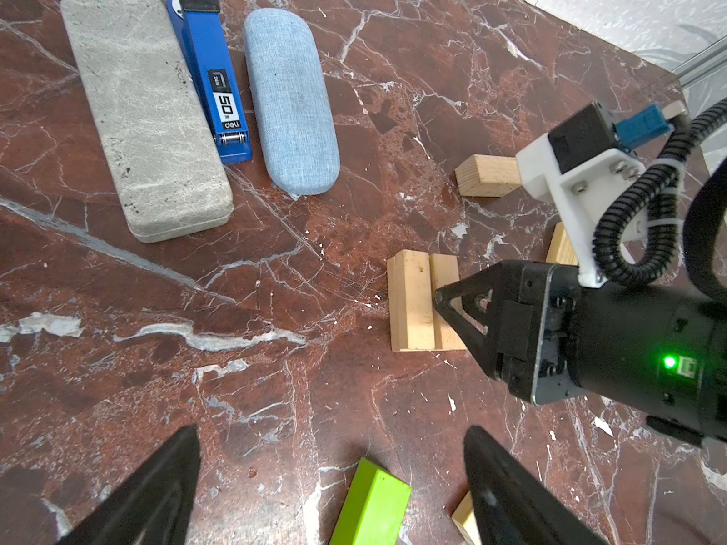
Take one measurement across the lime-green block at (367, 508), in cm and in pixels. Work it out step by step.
Physical size: about 3.9 cm
Edge pixels: (345, 500), (402, 521)
Size in the image = sqrt((402 - 345)^2 + (521 - 500)^2) = 61 px
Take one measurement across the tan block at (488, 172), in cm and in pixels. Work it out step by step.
Physical size: about 3.9 cm
Edge pixels: (488, 156), (488, 196)
Size in the image = 196 - 156 = 40 px
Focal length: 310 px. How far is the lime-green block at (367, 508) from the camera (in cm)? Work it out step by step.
Distance = focal length * physical size / size in the image = 310 * 3.9 / 61 = 19.8 cm
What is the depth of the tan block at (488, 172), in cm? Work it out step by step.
Distance = focal length * physical size / size in the image = 310 * 3.9 / 40 = 30.2 cm
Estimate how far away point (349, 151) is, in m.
0.295
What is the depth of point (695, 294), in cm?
13.0
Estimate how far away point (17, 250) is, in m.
0.193
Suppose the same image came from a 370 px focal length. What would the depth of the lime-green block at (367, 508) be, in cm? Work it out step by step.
Distance = focal length * physical size / size in the image = 370 * 3.9 / 61 = 23.7 cm
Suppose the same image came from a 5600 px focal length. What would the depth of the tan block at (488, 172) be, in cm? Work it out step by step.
Distance = focal length * physical size / size in the image = 5600 * 3.9 / 40 = 546.0 cm
